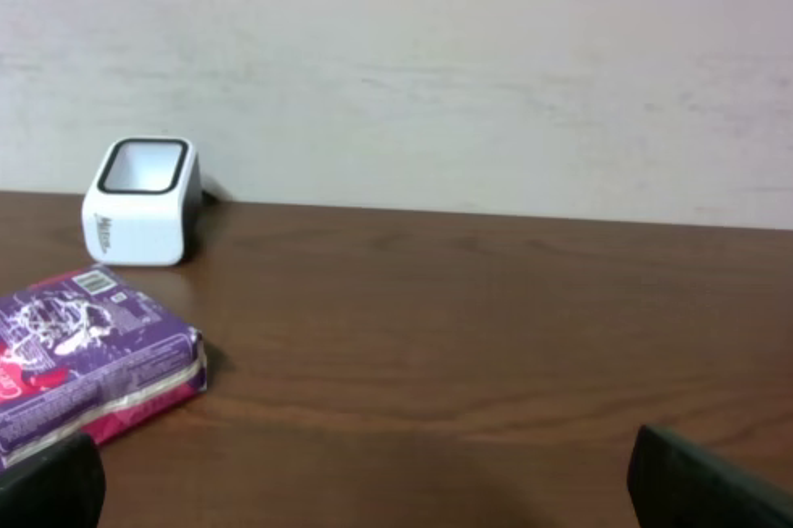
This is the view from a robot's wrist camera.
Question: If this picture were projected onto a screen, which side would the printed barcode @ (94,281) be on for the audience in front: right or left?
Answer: Left

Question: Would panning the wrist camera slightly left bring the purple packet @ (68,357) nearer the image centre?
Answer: Yes

